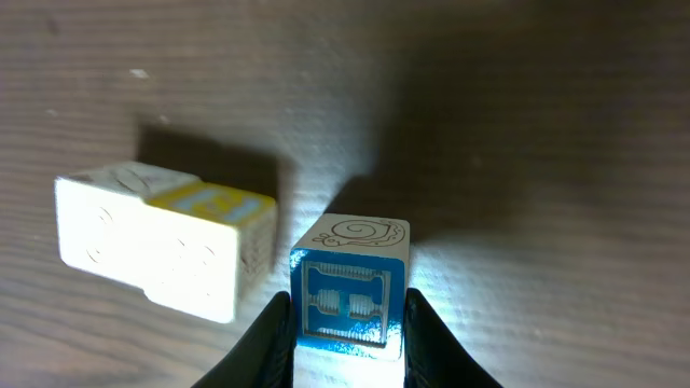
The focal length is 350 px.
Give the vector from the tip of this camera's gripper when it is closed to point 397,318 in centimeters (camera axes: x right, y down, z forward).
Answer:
(1.3, -0.5, -1.2)

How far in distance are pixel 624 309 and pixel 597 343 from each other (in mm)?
13

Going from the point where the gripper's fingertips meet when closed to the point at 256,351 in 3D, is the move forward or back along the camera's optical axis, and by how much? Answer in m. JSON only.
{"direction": "back", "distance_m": 0.032}

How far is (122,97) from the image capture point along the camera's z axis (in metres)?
0.126

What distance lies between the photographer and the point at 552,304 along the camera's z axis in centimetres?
10.8

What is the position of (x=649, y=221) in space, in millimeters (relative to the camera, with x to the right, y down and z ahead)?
(86, 8, 97)

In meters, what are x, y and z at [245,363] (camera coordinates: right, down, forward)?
(-0.016, 0.029, 0.059)

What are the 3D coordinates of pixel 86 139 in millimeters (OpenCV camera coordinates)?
(-98, -20, 134)

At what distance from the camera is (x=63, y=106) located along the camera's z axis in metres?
0.133

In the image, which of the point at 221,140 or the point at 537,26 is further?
the point at 221,140

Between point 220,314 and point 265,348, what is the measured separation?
0.137ft

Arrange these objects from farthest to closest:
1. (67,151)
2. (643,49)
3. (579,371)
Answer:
(67,151), (579,371), (643,49)

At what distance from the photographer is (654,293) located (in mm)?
101

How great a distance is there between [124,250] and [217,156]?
0.041 metres

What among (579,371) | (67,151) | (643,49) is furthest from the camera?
(67,151)

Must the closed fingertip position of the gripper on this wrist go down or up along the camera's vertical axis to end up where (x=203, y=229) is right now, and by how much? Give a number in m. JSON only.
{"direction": "up", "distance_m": 0.025}

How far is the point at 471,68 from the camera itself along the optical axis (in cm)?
9.8

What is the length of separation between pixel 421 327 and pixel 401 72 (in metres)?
0.070

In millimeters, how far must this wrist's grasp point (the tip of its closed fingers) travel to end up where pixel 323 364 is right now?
50

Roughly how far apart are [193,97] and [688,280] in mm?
161

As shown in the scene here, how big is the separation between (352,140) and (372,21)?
0.035 meters

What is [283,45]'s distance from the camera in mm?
108

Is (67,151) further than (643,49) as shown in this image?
Yes

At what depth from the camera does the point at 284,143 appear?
116mm

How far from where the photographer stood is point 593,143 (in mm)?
95

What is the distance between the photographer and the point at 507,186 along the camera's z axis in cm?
10.3
